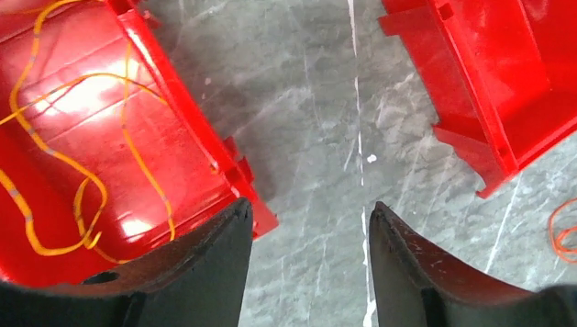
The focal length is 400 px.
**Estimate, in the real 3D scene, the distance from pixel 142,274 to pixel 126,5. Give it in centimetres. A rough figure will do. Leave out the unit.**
13

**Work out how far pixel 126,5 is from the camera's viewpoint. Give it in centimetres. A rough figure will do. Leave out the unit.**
17

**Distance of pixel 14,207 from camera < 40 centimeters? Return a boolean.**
true

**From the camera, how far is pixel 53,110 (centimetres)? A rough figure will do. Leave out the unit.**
25

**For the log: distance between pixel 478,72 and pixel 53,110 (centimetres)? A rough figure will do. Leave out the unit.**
25

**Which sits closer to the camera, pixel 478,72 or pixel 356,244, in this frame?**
pixel 478,72

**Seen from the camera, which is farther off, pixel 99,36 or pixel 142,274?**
pixel 99,36

